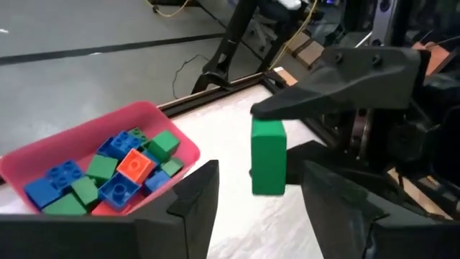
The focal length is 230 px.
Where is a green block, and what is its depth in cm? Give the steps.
Position in the image: (269, 156)
Opposite edges: (251, 156), (286, 157)
Span in pixels = sqrt((286 - 251)**2 + (157 - 156)**2) = 35 px
Real span ~ 1.5 cm
Distance from the camera = focal length * real span / span in pixels = 230 * 1.5 / 35 = 9.9 cm
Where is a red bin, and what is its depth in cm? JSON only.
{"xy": [147, 116], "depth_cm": 36.2}
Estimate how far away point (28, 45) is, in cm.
145.7
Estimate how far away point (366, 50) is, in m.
0.130
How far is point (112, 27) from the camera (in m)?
1.920
